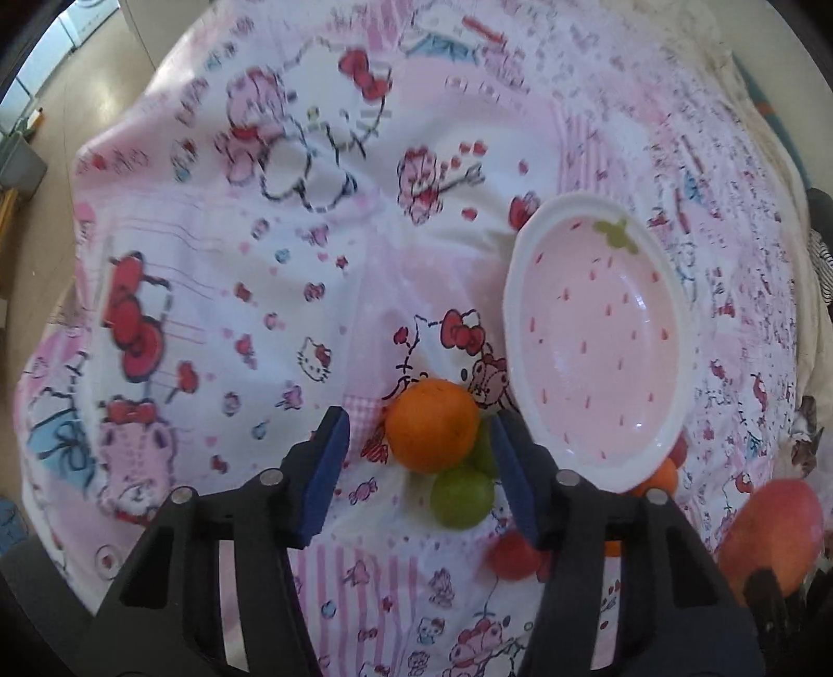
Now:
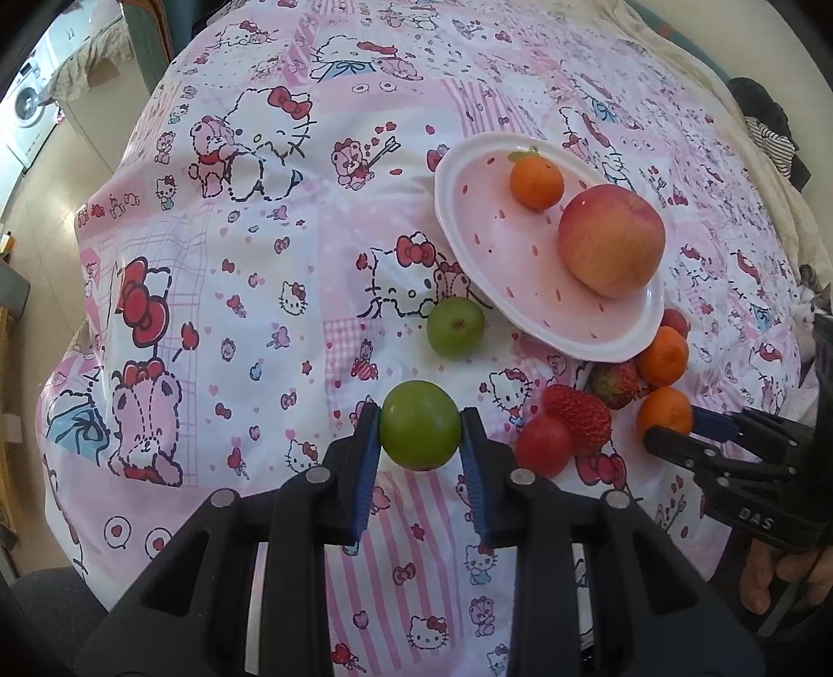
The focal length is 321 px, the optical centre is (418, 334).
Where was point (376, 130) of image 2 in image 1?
[461, 147]
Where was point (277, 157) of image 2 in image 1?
[332, 148]
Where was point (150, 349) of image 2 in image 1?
[141, 386]
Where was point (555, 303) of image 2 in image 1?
[581, 412]
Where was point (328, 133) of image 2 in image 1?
[402, 132]
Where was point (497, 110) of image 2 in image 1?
[598, 160]
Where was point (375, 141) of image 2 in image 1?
[456, 163]
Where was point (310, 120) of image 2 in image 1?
[384, 108]
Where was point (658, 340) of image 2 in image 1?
[657, 474]
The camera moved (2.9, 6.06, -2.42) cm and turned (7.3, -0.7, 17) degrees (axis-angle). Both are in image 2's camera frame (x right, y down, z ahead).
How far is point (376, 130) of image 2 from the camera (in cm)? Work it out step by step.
In image 1: (461, 147)
Lens distortion: too large to triangulate
Depth by eye ≈ 20.4 cm
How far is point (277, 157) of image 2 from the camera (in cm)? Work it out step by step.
In image 1: (332, 148)
Lens distortion: too large to triangulate
Depth by eye ≈ 18.4 cm
